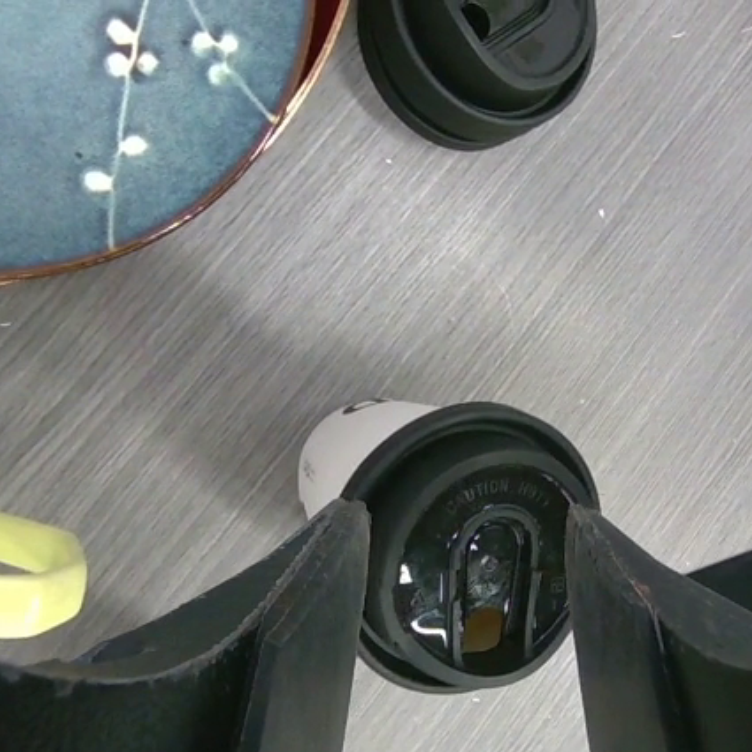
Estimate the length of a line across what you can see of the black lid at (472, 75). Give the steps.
Actual span ≈ 8.6 cm
Edge pixels: (370, 75), (586, 75)
Apparent span = 586 - 370 = 216 px
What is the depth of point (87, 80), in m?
0.220
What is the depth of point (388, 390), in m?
0.301
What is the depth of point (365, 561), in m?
0.144
